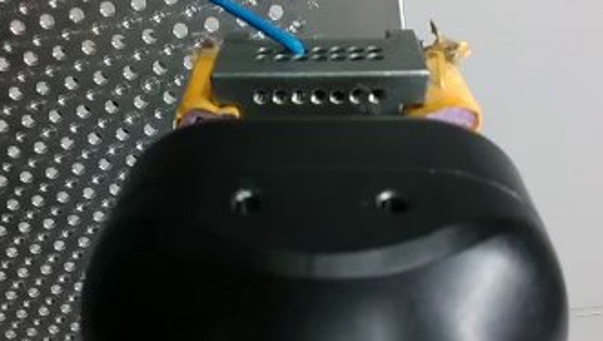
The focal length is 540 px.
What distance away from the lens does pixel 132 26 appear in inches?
13.35

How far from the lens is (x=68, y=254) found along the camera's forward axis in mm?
427

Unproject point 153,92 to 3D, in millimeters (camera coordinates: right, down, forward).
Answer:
(-97, -52, 359)

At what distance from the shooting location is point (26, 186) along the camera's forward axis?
1.306 ft

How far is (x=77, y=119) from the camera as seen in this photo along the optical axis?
37.0cm

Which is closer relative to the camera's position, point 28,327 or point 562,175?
point 562,175

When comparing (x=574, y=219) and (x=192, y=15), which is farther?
(x=574, y=219)

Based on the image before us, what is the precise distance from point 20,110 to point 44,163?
0.041 m

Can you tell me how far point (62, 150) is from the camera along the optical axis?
382 millimetres

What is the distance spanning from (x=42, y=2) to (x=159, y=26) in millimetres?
71

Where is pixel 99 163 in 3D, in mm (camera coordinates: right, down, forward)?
(-143, -5, 386)

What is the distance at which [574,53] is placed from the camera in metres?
0.343

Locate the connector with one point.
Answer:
(319, 77)

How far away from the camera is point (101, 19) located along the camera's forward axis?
0.336 m

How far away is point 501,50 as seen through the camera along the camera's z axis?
0.342 meters

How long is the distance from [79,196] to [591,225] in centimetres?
37.4

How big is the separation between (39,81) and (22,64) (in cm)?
1.4

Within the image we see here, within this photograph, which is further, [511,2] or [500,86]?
[500,86]
